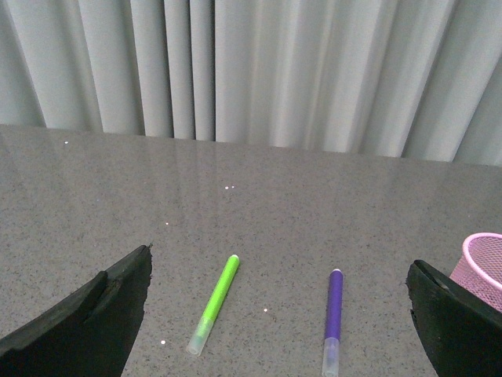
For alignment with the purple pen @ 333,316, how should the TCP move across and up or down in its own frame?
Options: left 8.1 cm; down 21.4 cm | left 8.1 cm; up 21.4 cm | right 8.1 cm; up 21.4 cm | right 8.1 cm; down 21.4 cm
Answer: right 8.1 cm; down 21.4 cm
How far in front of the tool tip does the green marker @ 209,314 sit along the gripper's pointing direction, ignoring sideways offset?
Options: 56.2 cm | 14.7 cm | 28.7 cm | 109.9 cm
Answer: 14.7 cm
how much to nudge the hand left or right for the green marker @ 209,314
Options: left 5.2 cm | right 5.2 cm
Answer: left 5.2 cm
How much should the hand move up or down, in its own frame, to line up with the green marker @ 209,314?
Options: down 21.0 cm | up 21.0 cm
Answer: down 21.0 cm
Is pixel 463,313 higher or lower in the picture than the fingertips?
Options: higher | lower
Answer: lower
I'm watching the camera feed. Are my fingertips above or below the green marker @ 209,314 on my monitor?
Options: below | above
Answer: above
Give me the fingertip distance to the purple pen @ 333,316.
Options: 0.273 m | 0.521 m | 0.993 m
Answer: 0.273 m
